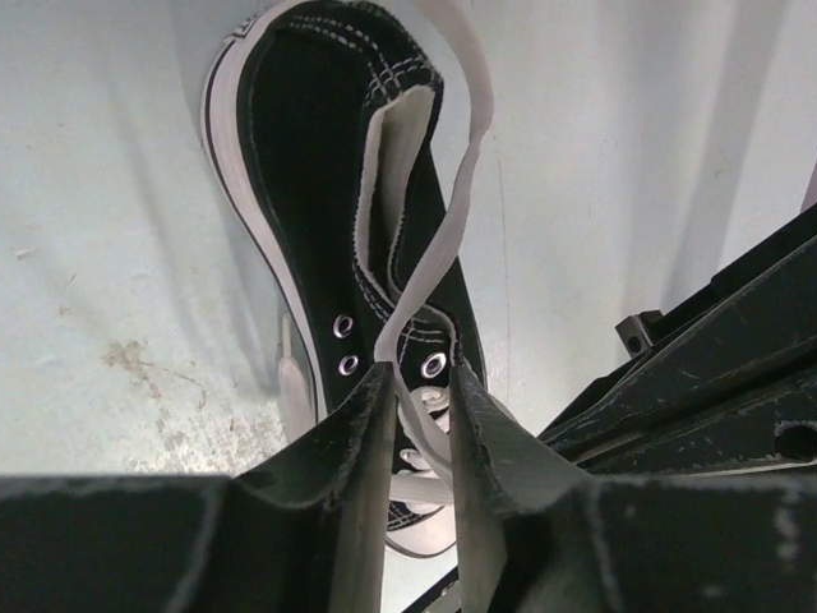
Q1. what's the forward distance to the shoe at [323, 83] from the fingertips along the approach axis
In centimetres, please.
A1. Roughly 4.5 centimetres ahead of the tips.

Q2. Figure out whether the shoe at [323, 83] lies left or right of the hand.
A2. Left, no doubt.

